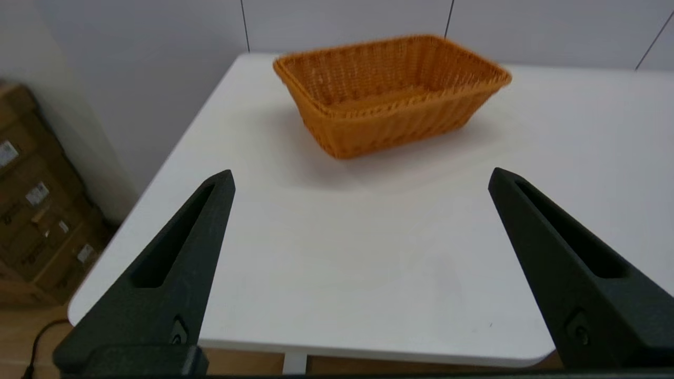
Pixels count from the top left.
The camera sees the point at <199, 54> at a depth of 69.8 centimetres.
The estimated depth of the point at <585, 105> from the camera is 58.9 centimetres.
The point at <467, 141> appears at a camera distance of 49.7 centimetres.
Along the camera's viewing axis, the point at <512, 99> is 59.4 centimetres out.
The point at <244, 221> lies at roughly 36.9 centimetres from the camera.
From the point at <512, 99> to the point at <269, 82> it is 42.7 centimetres.
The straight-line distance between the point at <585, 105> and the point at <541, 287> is 64.5 centimetres.
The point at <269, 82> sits 59.8 centimetres from the camera.
